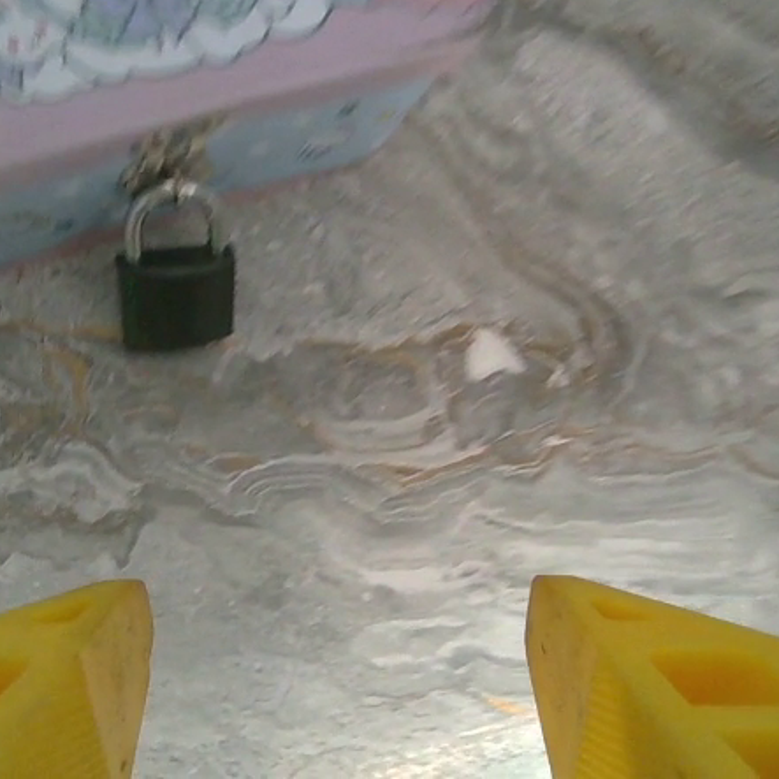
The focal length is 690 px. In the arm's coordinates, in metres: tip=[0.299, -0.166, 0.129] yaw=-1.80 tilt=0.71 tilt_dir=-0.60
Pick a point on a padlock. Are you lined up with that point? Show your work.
Padlock: pixel (174, 287)
Going straight down, the gripper lands at: (220, 558)
Error right in the picture ≈ -0.019 m
Error up in the picture ≈ 0.072 m
Picture right, in the arm's axes = (cos(yaw), sin(yaw)) = (cos(-1.80), sin(-1.80)) = (-0.227, -0.974)
Picture up, in the arm's axes = (-sin(yaw), cos(yaw)) = (0.974, -0.227)
Move = error right × picture right + error up × picture up = -0.019 × (-0.227, -0.974) + 0.072 × (0.974, -0.227) = (0.074, 0.002) m
Goal = tip + move = (0.299, -0.166) + (0.074, 0.002) = (0.373, -0.164) m
Distance to move = √(0.074² + 0.002²) = 0.074 m
Lined up (within 0.02 m)? 0.074 ≥ 0.02, so no
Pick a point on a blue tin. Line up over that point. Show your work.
Blue tin: pixel (21, 111)
Going straight down, the gripper lands at: (220, 558)
Error right in the picture ≈ -0.052 m
Error up in the picture ≈ 0.088 m
Picture right, in the arm's axes = (cos(yaw), sin(yaw)) = (cos(-1.80), sin(-1.80)) = (-0.227, -0.974)
Picture up, in the arm's axes = (-sin(yaw), cos(yaw)) = (0.974, -0.227)
Move = error right × picture right + error up × picture up = -0.052 × (-0.227, -0.974) + 0.088 × (0.974, -0.227) = (0.098, 0.031) m
Goal = tip + move = (0.299, -0.166) + (0.098, 0.031) = (0.397, -0.135) m
Distance to move = √(0.098² + 0.031²) = 0.103 m
Already lined up (within 0.02 m)? 0.103 ≥ 0.02, so no
